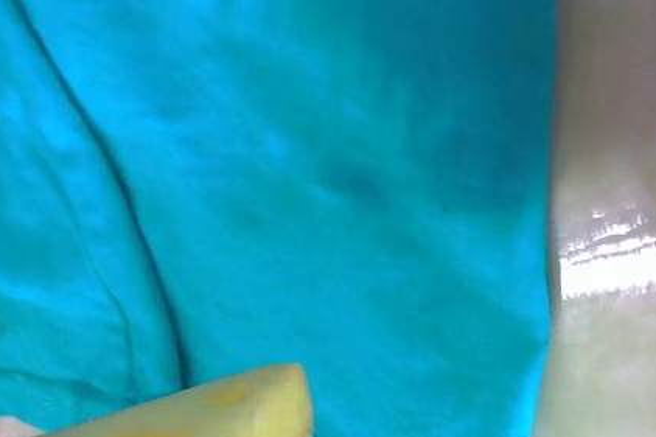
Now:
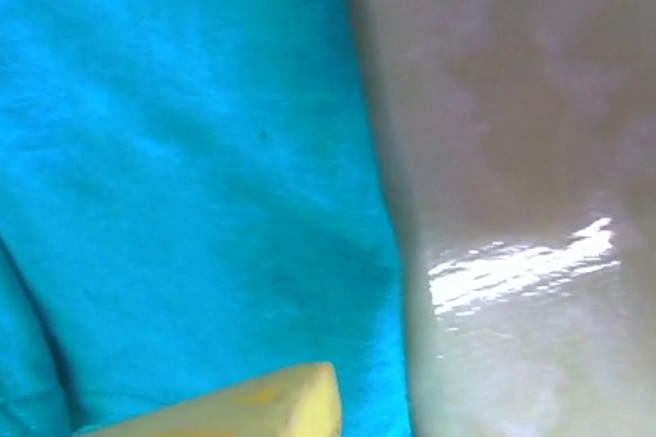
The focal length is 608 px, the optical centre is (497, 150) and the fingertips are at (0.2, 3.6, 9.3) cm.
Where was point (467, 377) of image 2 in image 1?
[593, 434]
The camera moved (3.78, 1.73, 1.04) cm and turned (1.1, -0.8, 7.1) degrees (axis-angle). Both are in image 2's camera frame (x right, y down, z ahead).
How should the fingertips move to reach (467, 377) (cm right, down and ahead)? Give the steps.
Same point in image 1: (593, 434)
Lens distortion: small
With the camera's turn undone = (593, 434) rotated by (-1.1, 0.8, -7.1) degrees = (638, 434)
Shift in x = 638 - 467 = 171 px
Pixels from centre = 638 - 497 = 141 px
Depth = (focal length * move right - pixels from centre * move ahead) / shift = (608 * 3.78 - 141 * 1.04) / 171 = (2298.24 - 146.64) / 171 = 2151.6 / 171 = 12.6 cm
Right of the camera = (x - centre x) * depth / focal length = (467 - 497) * 12.6 / 608 = -0.6 cm
Down from the camera = (y - centre y) * depth / focal length = (377 - 150) * 12.6 / 608 = 4.7 cm
Offset = (right, down, depth) - fingertips = (-0.6, 4.7, 12.6) - (0.2, 3.6, 9.3) = (-0.8, 1.1, 3.3) cm
Would closing now pinch that exact spot? no
